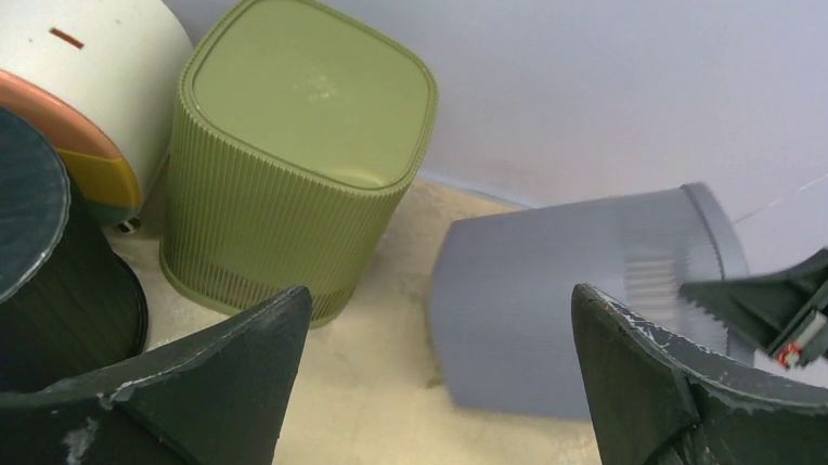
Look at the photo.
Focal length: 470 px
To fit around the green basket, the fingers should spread 7.2 in.
